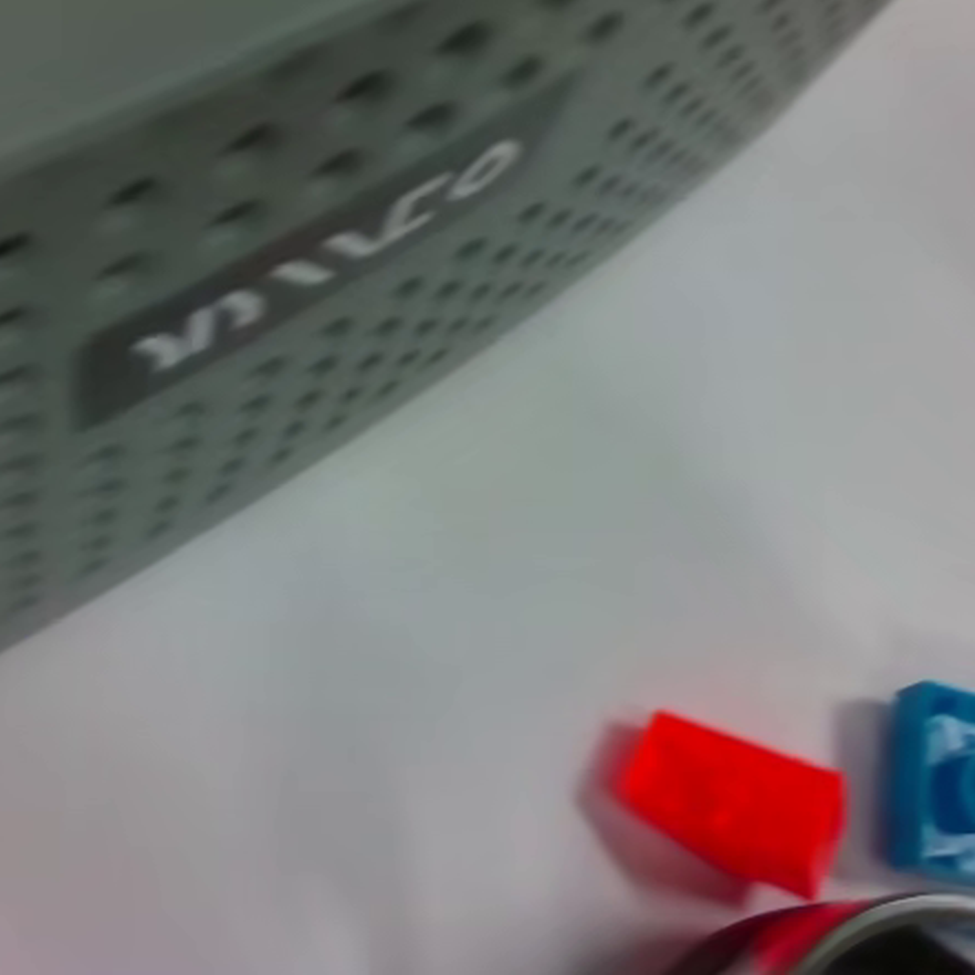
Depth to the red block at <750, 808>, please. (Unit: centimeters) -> Close to 22.1cm.
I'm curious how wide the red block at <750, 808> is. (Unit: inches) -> It's about 0.8in across.
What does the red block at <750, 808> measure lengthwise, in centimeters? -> I'd guess 3.6cm.
